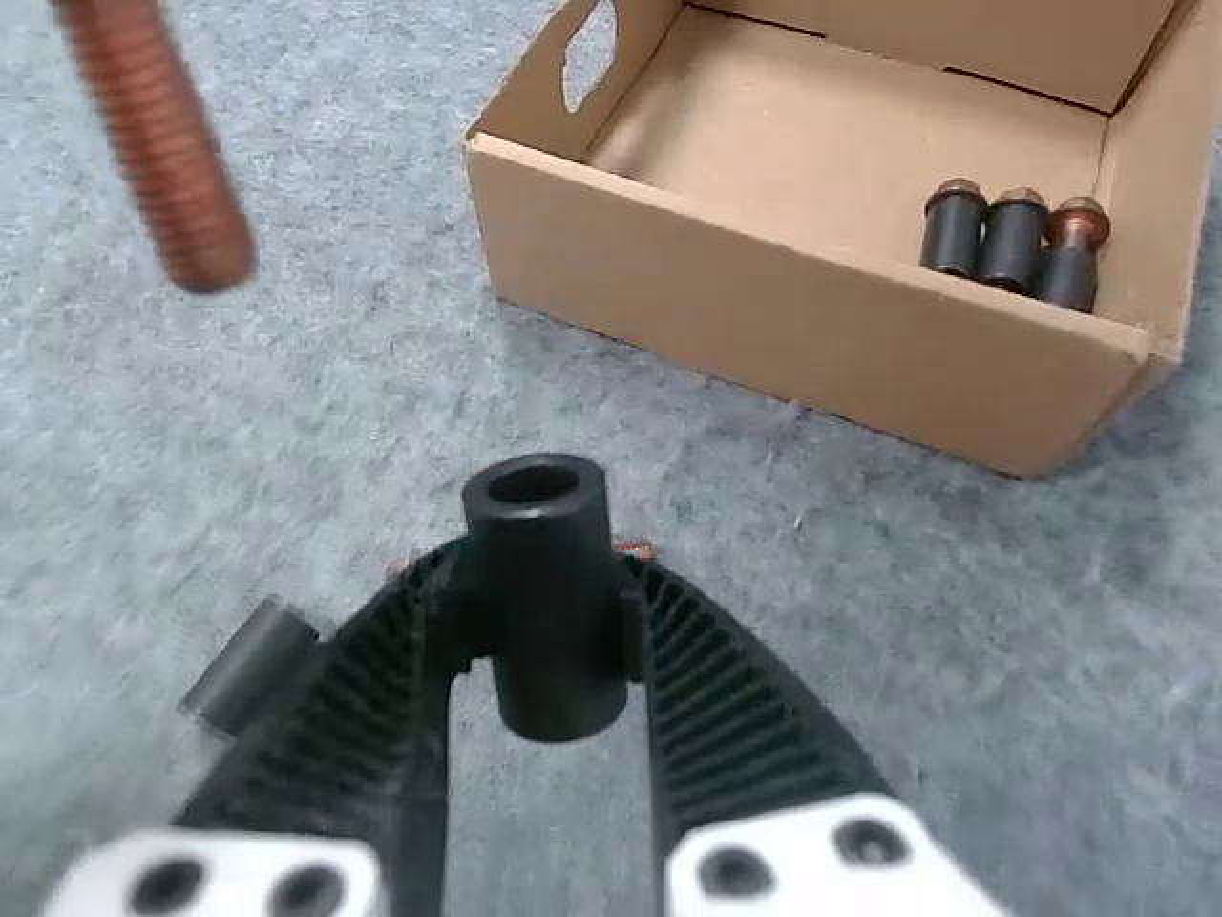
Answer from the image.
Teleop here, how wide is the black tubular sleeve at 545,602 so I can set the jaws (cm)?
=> 2.3 centimetres
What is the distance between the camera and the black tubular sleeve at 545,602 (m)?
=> 0.115 metres
